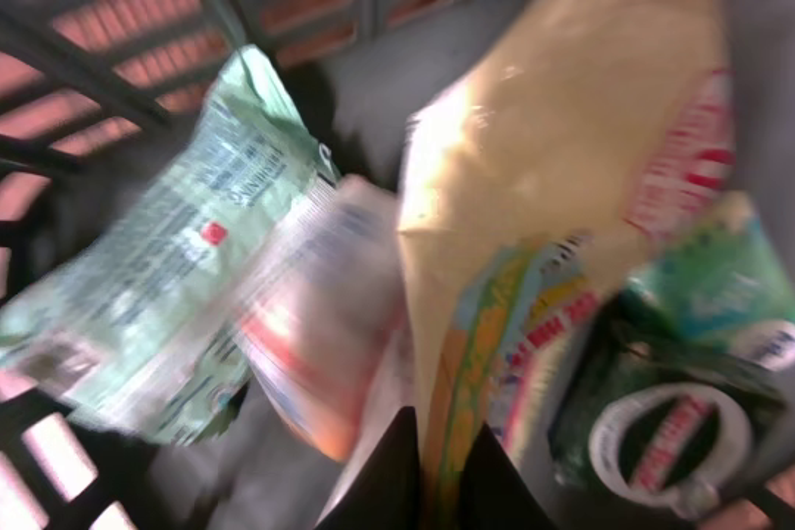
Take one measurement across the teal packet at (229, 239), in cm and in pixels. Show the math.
Real size ≈ 10.4 cm
Edge pixels: (66, 404), (322, 146)
Apparent size = sqrt((322 - 66)^2 + (404 - 146)^2) = 363 px
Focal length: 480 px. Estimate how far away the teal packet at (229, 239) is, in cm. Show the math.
Distance = focal length * real size / apparent size = 480 * 10.4 / 363 = 13.8 cm
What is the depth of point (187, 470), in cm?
17.7
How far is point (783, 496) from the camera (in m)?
0.199
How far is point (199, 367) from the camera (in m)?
0.142
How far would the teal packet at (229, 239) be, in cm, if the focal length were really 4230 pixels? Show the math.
Distance = focal length * real size / apparent size = 4230 * 10.4 / 363 = 121.2 cm
